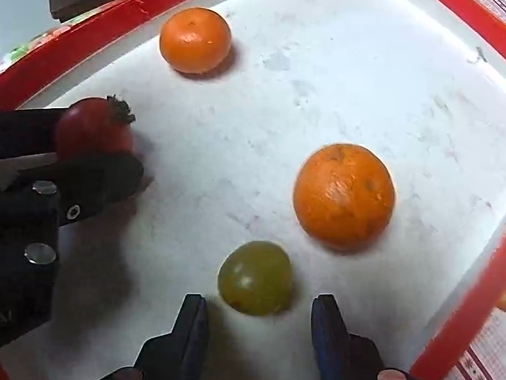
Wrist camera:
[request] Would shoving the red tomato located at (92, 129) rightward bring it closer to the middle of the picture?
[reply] yes
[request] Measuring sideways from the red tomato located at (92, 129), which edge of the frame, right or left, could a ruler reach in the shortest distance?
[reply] left
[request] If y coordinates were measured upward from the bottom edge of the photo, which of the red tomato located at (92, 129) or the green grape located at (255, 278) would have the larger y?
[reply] the red tomato
